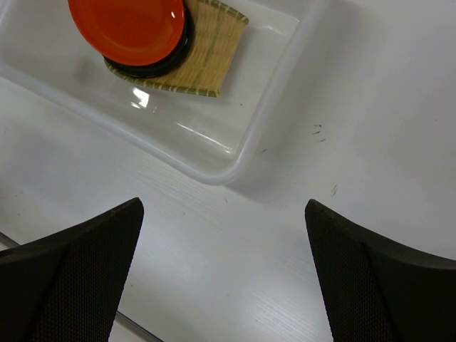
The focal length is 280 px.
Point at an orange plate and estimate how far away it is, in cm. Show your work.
Pixel: (133, 32)
Edge pixels: (81, 33), (182, 33)
Apparent span = 182 − 81 = 101 px
Physical span ≈ 13.2 cm
Distance from the camera = focal length × physical span / apparent span = 280 × 13.2 / 101 = 36.6 cm
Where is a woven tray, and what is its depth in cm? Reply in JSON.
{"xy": [219, 24], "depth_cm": 41.4}
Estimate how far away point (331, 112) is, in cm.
41.3
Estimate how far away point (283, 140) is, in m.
0.422
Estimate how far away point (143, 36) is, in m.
0.396
